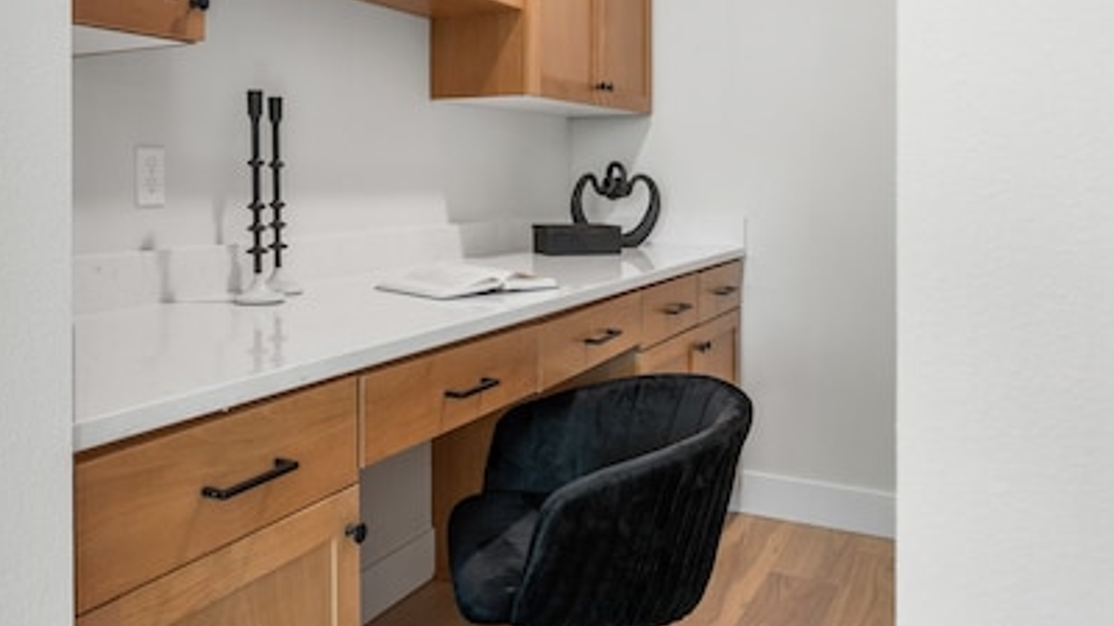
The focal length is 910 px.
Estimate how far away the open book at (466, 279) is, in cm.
189.0
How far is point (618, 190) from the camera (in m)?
3.12
